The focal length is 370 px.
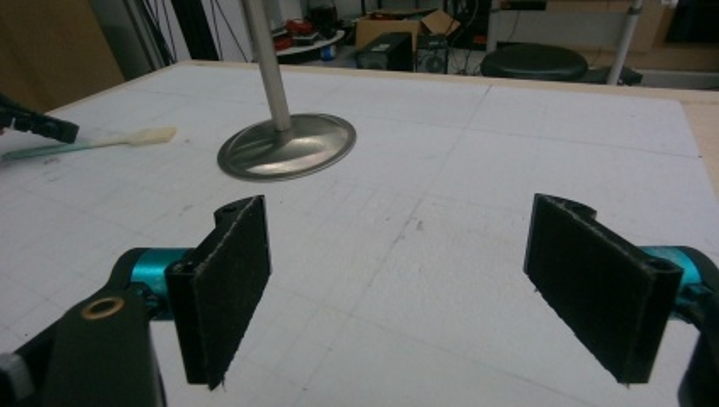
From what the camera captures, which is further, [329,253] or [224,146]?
[224,146]

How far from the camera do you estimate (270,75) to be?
34.5 cm

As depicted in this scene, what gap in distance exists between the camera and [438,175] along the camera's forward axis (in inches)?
12.58

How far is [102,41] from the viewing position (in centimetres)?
185.9

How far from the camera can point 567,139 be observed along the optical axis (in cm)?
34.6

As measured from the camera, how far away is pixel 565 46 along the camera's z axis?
174.8cm

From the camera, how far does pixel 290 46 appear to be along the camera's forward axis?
306.9 centimetres

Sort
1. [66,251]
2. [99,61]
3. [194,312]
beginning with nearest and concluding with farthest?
[194,312]
[66,251]
[99,61]

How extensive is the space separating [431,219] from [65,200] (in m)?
0.342

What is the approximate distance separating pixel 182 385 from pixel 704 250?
312 millimetres

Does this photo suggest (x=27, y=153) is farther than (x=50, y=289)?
Yes

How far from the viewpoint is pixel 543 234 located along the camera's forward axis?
0.315ft

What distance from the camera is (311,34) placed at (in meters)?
3.086

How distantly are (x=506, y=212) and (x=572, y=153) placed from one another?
0.111 m

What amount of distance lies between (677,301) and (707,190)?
0.283 meters

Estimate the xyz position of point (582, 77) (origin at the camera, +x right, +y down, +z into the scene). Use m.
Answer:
(0.667, -0.376, 1.094)

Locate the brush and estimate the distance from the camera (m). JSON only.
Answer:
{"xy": [128, 139], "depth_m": 0.451}

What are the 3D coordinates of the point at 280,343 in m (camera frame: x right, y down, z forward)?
(-0.043, 0.077, 0.202)
